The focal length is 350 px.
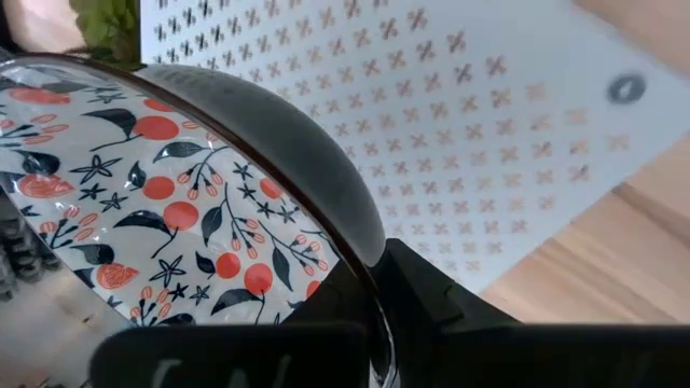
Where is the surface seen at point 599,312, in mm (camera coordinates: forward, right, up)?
(306, 223, -101)

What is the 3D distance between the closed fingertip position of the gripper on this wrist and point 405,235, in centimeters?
6.9

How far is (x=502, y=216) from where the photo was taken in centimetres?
14.7

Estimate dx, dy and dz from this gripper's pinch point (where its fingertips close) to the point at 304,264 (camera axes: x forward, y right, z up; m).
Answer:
(0.027, -0.027, -0.007)

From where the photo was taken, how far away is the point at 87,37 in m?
0.274

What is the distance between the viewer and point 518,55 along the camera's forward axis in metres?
0.115

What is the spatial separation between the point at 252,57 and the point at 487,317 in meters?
0.147

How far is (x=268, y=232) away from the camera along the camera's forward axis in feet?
0.460

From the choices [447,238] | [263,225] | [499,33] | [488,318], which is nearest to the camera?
[488,318]

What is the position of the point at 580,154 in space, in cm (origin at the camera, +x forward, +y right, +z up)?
(12.2, 8.2, 1.5)

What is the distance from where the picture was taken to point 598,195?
0.417 feet

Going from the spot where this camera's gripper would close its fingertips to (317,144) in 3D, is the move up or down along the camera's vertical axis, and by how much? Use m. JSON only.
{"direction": "up", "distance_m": 0.032}

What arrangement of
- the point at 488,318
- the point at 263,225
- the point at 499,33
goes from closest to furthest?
the point at 488,318
the point at 499,33
the point at 263,225

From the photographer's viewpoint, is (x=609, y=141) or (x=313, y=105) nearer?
(x=609, y=141)

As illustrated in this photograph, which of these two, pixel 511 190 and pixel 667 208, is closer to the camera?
pixel 511 190

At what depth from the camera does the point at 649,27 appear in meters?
0.198

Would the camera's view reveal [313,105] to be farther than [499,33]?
Yes

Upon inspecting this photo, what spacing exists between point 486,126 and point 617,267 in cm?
23.6

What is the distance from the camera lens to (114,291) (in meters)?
0.135

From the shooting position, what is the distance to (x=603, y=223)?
26.6cm

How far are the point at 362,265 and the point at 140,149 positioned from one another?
0.320ft

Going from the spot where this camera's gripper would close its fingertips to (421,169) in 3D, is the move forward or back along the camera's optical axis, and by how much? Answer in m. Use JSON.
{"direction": "forward", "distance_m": 0.043}

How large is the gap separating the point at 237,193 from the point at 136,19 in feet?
0.684

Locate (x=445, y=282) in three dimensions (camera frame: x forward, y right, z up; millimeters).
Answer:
(75, 21, -18)

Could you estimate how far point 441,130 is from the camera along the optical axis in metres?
0.140

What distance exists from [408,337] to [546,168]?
0.298 feet

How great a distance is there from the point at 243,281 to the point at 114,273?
0.049 metres
